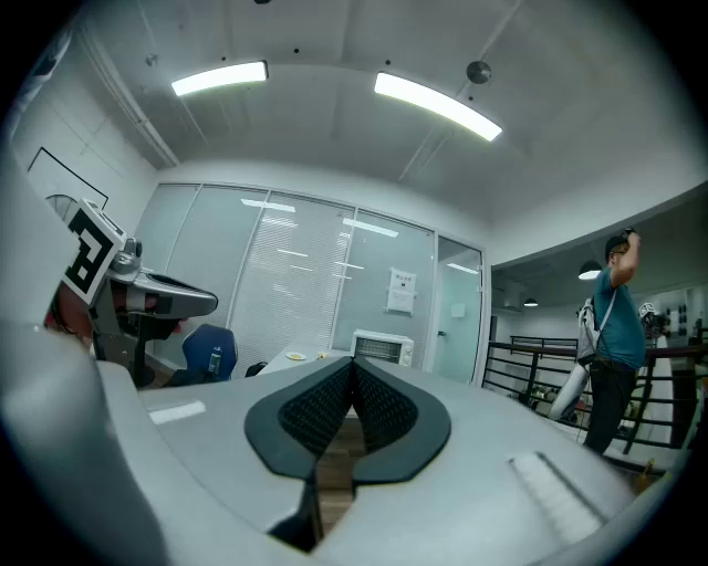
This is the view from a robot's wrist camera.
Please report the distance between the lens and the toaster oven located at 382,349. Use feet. 3.7
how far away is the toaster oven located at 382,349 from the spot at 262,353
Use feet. 3.9
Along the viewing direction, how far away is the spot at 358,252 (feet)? 5.9
